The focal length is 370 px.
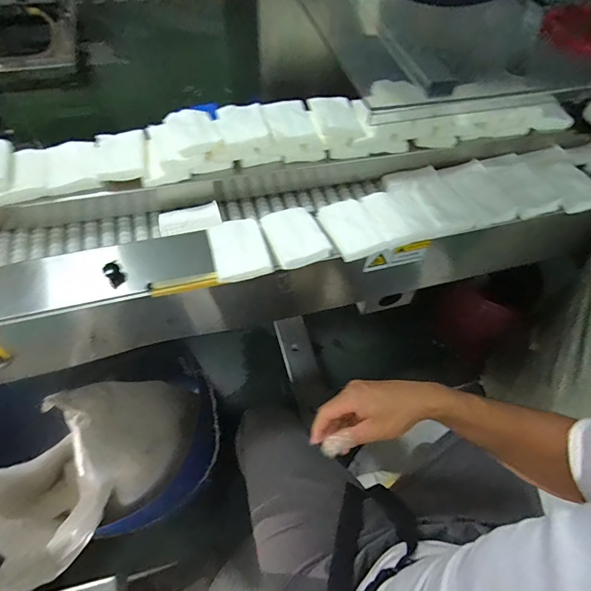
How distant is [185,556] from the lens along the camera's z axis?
1.01 m

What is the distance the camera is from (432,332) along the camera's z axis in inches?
49.39

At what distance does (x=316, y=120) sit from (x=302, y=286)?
2.179 feet

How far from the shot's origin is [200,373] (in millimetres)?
993

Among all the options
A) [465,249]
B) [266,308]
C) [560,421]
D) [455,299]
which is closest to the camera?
[560,421]

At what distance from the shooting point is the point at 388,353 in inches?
54.63

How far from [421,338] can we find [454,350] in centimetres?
11.2

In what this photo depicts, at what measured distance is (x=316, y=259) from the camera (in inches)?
20.76

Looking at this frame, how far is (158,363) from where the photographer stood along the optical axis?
96.4 cm

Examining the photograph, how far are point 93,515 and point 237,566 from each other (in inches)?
23.30

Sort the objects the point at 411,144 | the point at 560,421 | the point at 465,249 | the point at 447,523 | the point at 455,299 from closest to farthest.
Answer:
the point at 560,421
the point at 447,523
the point at 411,144
the point at 465,249
the point at 455,299

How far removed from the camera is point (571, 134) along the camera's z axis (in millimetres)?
785

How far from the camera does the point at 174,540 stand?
40.17 inches

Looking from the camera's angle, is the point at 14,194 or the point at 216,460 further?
the point at 216,460

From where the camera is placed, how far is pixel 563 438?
0.43m

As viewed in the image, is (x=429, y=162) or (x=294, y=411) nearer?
(x=429, y=162)

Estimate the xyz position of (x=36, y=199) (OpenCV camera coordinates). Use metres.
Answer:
(-0.399, -0.147, 0.569)

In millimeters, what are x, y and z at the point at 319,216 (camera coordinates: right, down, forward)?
(36, -121, 569)

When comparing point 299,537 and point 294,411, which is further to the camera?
point 294,411

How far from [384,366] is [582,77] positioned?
41.63 inches

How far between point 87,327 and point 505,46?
0.91 metres

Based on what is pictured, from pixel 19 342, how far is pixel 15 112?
2.00 m

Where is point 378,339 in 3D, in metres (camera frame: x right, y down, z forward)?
(0.308, 0.165, 1.378)
